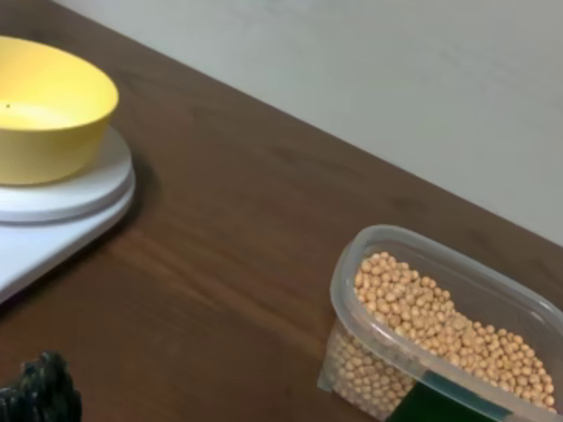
**Is the surface at (249, 107) out past 37 cm from the camera?**
Yes

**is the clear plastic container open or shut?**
it's open, with no lid on top.

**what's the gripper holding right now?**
nothing that i can see

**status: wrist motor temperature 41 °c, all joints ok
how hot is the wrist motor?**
41 °c

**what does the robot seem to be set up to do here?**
it looks like it's set up to move some of the round beige beans into the yellow bowl, maybe to weigh them.

**Distance, the surface at (107, 322) to the green label seen at (443, 421)?**
19.3 cm

**Which is nearer to the camera, would you say: the green label seen at (443, 421) or the surface at (520, 30)?**
The green label seen at (443, 421)

**What depth does the camera see the surface at (141, 322) at?**
29.9 cm

